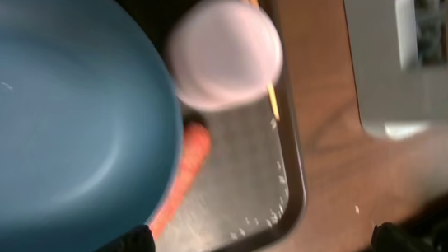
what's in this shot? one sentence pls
A blurry top-down view of a dark tray on a brown wooden surface, with a big blue round bowl-like item, a pale pink round item and an orange-red elongated item on it, plus part of a grey object at the top right.
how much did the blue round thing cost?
Can't tell its price from a photo.
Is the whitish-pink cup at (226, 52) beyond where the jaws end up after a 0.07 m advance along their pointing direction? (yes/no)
Yes
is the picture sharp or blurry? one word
Blurry
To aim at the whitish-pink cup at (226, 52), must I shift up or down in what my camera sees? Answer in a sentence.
Go up.
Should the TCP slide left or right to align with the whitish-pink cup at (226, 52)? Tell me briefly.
From what I can see, left.
